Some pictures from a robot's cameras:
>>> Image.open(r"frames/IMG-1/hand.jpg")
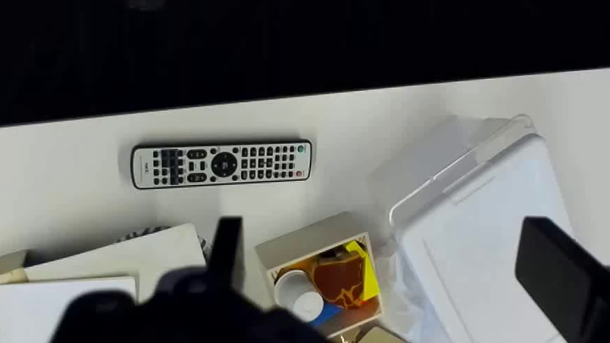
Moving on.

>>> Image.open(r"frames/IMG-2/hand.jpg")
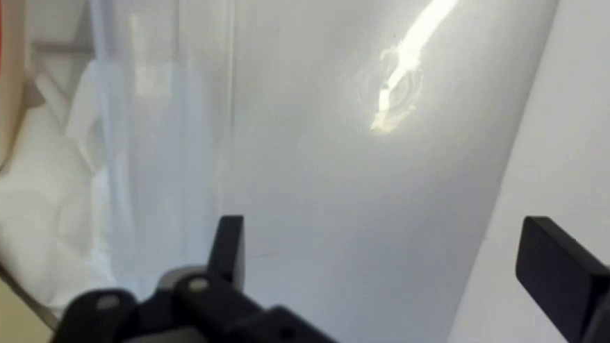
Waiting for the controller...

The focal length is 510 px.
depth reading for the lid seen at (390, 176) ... 26.8 centimeters
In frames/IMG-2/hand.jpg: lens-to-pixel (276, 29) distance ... 22.4 centimeters
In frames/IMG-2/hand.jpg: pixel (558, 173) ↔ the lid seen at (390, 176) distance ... 9.1 centimeters
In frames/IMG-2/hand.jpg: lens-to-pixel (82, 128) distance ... 21.7 centimeters
